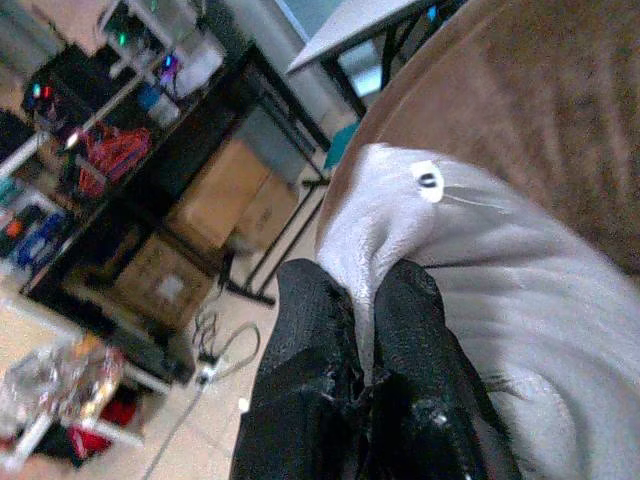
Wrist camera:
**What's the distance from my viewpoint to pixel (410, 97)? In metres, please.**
0.51 m

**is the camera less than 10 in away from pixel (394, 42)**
no

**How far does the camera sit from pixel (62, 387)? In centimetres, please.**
135 cm

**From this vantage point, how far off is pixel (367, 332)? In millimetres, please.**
72 mm

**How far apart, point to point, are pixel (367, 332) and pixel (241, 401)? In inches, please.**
55 in

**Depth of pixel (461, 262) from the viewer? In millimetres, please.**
115 mm

